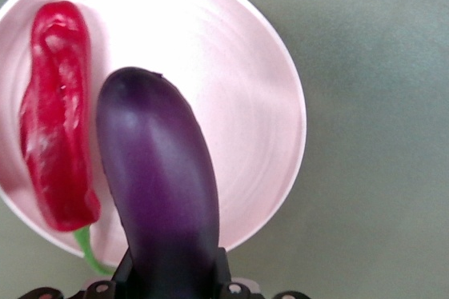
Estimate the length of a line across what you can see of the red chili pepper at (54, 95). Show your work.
Actual size ≈ 13.2 cm
Edges: (46, 4), (68, 232)
Size in pixels = √((68 − 46)² + (232 − 4)²) = 229 px
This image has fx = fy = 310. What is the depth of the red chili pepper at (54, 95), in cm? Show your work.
Depth = focal length × actual size / size in pixels = 310 × 13.2 / 229 = 17.9 cm
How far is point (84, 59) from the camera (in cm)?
16.5
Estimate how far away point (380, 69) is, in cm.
19.4
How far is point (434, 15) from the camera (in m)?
0.180
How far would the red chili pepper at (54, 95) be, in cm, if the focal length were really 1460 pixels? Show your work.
Depth = focal length × actual size / size in pixels = 1460 × 13.2 / 229 = 84.2 cm
